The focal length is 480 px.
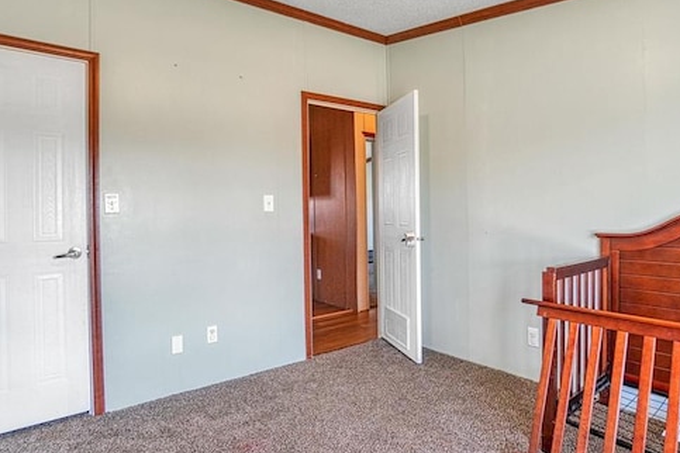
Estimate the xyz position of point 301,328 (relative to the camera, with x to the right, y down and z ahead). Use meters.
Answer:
(-0.27, 0.73, 3.49)

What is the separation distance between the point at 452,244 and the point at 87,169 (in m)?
2.42

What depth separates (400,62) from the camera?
12.6 feet

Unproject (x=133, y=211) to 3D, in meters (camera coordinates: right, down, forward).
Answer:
(-1.17, -0.09, 2.75)

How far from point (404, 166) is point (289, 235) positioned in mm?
980

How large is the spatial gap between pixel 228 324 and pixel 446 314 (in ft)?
5.27

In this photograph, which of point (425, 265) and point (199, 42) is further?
point (425, 265)

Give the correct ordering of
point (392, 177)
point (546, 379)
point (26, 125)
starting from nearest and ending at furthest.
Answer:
point (546, 379) < point (26, 125) < point (392, 177)

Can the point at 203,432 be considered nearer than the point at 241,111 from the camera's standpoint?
Yes

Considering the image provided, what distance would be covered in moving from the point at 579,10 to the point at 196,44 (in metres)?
2.38

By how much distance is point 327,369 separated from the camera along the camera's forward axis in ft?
10.9

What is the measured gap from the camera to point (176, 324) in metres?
2.94

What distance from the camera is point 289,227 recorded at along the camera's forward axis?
341 cm

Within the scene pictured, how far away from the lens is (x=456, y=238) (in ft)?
11.5

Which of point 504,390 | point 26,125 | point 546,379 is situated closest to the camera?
point 546,379

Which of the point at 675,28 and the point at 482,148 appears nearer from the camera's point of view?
the point at 675,28

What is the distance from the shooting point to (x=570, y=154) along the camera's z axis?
2.89 metres

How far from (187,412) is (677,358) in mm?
2342

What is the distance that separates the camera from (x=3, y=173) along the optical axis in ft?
7.87

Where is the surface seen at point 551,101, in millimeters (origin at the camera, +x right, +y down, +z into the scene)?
(1356, -799, 2960)

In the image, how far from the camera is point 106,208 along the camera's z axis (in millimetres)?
2671

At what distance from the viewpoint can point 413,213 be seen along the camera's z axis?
11.0ft

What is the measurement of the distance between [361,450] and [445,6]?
2.80 m
